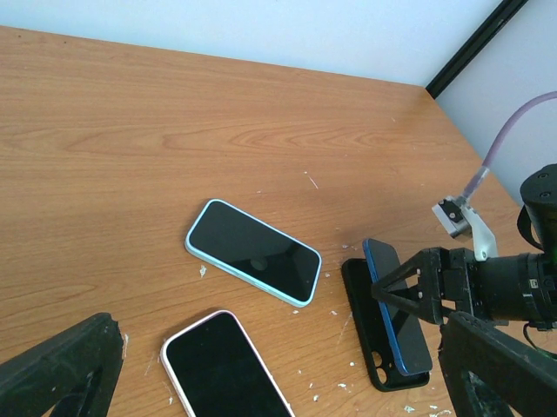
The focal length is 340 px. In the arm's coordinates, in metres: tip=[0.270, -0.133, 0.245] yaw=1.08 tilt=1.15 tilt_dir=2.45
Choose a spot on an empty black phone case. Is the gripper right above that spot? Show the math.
Empty black phone case: pixel (364, 323)
Spot straight below the gripper: below the picture
Error right in the picture: about 0.200 m
Error up in the picture: about 0.107 m
Picture right, in the arm's axes = (cos(yaw), sin(yaw)) = (cos(1.08), sin(1.08)) = (0.471, 0.882)
Picture up, in the arm's axes = (-sin(yaw), cos(yaw)) = (-0.882, 0.471)
Move = error right * picture right + error up * picture up = 0.200 * (0.471, 0.882) + 0.107 * (-0.882, 0.471) = (0.000, 0.227) m
New position = tip + move = (0.270, -0.133) + (0.000, 0.227) = (0.270, 0.094) m
Length of the move = sqrt(0.000^2 + 0.227^2) = 0.227 m
Lined up (within 0.02 m)? 0.227 >= 0.02, so no
